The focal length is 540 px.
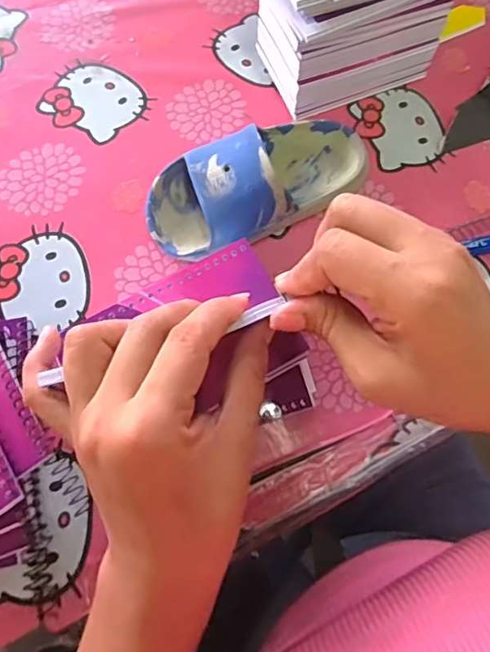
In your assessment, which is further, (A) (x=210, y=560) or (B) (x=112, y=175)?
(B) (x=112, y=175)

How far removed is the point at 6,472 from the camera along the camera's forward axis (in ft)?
1.08

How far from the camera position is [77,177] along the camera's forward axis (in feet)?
1.38

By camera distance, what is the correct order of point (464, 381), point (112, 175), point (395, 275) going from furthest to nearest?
point (112, 175) → point (464, 381) → point (395, 275)

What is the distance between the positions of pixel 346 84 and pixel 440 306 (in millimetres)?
291

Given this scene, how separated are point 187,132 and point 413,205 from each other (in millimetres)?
195

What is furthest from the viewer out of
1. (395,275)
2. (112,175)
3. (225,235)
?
(112,175)

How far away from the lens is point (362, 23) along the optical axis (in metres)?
0.37

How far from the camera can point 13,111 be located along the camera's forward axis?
431 millimetres

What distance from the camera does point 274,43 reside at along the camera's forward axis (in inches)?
16.17

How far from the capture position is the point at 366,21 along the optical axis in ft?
1.20

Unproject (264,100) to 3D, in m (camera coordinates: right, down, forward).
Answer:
(0.017, -0.197, 0.439)

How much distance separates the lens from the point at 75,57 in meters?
0.44

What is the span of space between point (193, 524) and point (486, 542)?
139mm

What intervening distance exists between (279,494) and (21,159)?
316 mm

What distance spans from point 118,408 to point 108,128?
29.5 cm

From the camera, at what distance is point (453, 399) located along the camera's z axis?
23.2 centimetres

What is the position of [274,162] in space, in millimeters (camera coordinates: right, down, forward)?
(24, -132, 415)

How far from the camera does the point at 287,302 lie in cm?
24.5

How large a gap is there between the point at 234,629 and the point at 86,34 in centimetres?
49.8

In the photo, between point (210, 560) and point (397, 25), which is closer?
point (210, 560)

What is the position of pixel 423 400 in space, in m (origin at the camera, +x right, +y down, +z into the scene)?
(0.071, 0.026, 0.229)

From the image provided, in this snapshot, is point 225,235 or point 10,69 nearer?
point 225,235
